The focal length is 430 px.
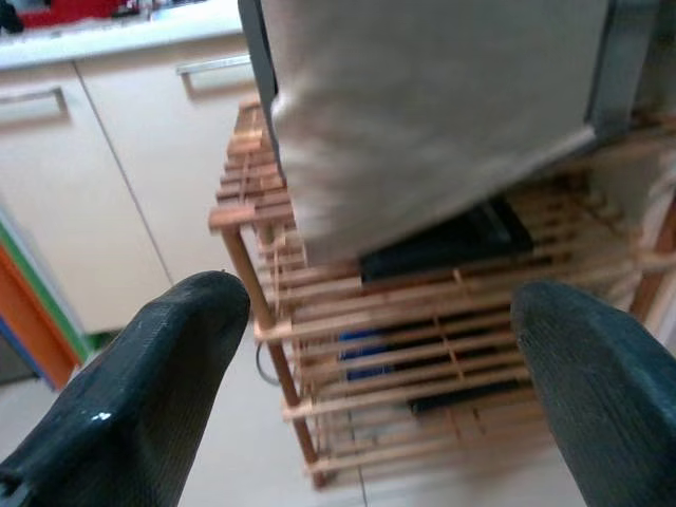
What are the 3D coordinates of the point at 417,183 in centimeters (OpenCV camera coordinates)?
(5.9, -5.5, 34.2)

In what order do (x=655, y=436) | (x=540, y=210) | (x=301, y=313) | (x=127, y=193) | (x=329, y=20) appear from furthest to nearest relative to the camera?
(x=127, y=193)
(x=540, y=210)
(x=301, y=313)
(x=329, y=20)
(x=655, y=436)

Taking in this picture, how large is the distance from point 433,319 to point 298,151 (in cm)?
56.3

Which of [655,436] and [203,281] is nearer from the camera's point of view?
[655,436]

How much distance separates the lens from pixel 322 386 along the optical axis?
2.708 feet

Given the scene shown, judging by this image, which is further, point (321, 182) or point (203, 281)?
point (321, 182)

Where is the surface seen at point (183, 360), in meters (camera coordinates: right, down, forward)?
(-0.026, 0.018, 0.071)

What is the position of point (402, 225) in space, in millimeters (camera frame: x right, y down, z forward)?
(49, -22, 352)

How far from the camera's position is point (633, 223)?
0.669 metres

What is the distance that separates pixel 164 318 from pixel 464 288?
593 mm

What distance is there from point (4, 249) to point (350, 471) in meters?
0.910

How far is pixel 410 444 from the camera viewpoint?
87.7cm

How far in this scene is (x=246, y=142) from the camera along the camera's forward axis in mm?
702

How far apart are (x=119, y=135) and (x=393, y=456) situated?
86.0 cm

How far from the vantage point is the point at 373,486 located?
2.751 feet

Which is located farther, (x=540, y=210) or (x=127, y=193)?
(x=127, y=193)

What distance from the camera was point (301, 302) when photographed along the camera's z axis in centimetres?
66.1

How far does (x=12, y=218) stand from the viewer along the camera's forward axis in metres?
0.969

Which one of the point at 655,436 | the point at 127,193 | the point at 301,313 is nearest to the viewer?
the point at 655,436

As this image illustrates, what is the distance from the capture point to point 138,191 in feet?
3.165

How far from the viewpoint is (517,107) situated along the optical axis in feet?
1.197

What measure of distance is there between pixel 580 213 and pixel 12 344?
1.266 m

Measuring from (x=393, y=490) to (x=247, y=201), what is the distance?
0.641 m
